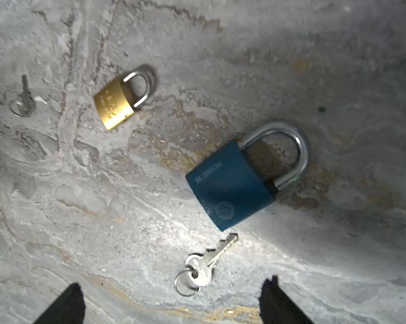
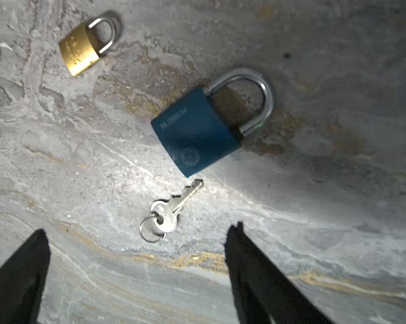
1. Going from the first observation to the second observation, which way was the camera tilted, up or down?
Down.
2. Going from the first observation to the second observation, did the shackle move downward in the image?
No.
